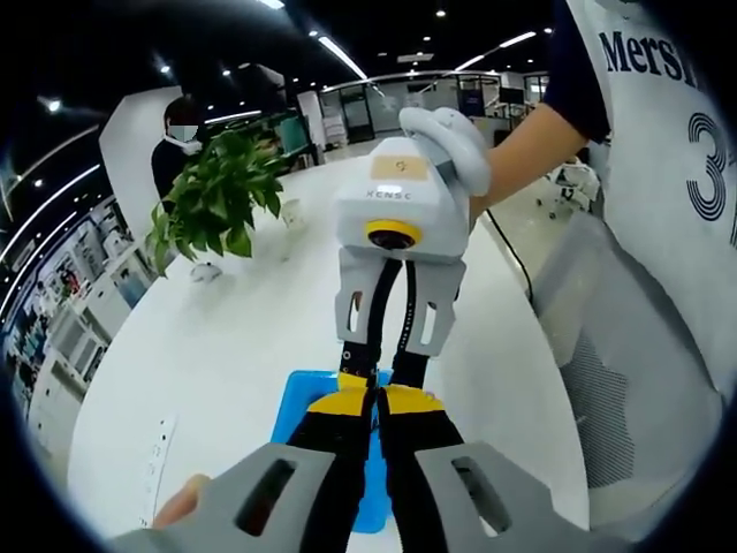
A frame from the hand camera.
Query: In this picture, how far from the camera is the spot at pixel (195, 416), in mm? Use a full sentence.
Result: From the viewpoint of this photo, the spot at pixel (195, 416) is 261 millimetres away.
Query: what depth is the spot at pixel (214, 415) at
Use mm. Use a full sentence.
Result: Relative to the camera, the spot at pixel (214, 415) sits at a depth of 265 millimetres.
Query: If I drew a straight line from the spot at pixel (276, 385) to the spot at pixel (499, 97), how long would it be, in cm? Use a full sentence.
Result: Between the spot at pixel (276, 385) and the spot at pixel (499, 97), the distance is 534 centimetres.
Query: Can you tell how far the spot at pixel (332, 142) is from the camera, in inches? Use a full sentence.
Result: Looking through the camera, the spot at pixel (332, 142) is about 223 inches away.
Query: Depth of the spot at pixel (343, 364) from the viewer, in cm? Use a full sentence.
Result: The depth of the spot at pixel (343, 364) is 15 centimetres.
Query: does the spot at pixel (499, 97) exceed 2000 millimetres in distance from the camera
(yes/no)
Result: yes
